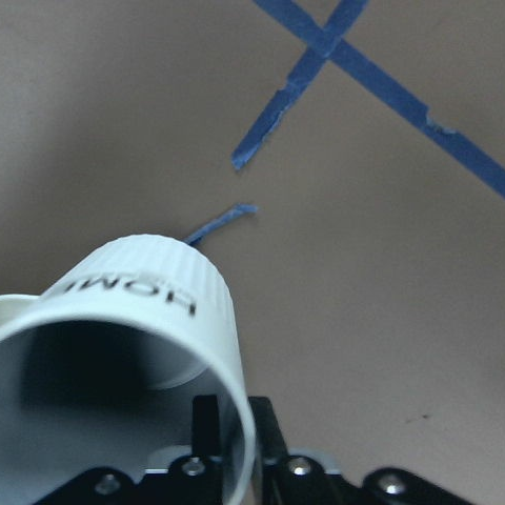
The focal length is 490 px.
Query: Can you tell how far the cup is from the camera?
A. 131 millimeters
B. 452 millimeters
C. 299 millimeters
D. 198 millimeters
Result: D
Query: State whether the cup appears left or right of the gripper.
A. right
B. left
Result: B
